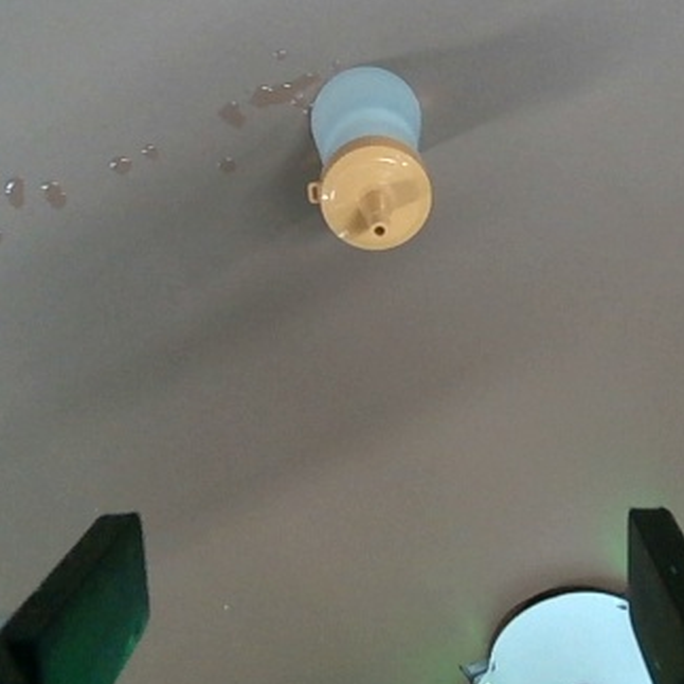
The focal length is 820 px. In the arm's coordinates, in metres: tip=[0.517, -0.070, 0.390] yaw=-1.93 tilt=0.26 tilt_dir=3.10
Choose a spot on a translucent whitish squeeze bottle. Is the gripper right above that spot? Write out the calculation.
Translucent whitish squeeze bottle: pixel (375, 193)
Where the gripper would land: (372, 170)
Error right in the picture ~ 0.001 m
Error up in the picture ~ -0.011 m
Picture right, in the arm's axes = (cos(yaw), sin(yaw)) = (cos(-1.93), sin(-1.93)) = (-0.352, -0.936)
Picture up, in the arm's axes = (-sin(yaw), cos(yaw)) = (0.936, -0.352)
Move = error right * picture right + error up * picture up = 0.001 * (-0.352, -0.936) + (-0.011) * (0.936, -0.352) = (-0.011, 0.003) m
Goal = tip + move = (0.517, -0.070) + (-0.011, 0.003) = (0.506, -0.067) m
Length of the move = sqrt((-0.011)**2 + 0.003**2) = 0.011 m
Lined up (within 0.02 m)? 0.011 < 0.02, so yes
